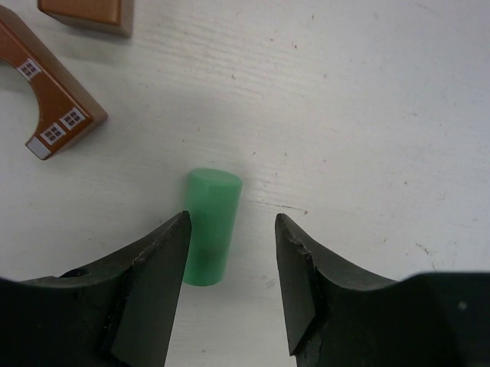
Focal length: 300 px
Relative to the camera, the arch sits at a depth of 122 mm.
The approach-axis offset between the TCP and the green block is 6 mm.
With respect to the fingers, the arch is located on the left.
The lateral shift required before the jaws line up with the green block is 12 mm to the left.
